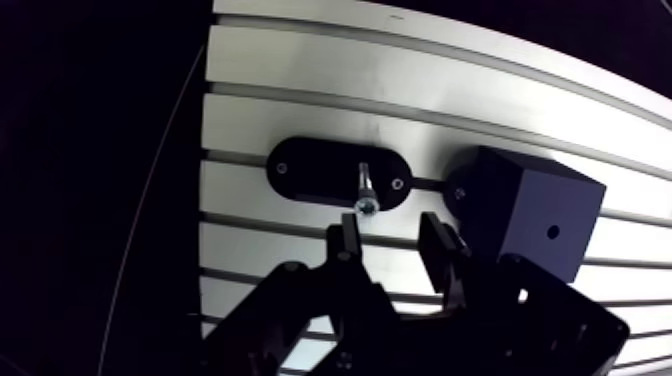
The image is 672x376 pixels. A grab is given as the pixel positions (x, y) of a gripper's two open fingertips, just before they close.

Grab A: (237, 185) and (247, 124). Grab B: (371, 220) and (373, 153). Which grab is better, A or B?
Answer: B

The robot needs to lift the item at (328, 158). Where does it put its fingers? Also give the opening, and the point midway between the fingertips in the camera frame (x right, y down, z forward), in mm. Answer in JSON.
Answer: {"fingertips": [[353, 228], [366, 142]], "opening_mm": 60, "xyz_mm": [25, -3, 255]}

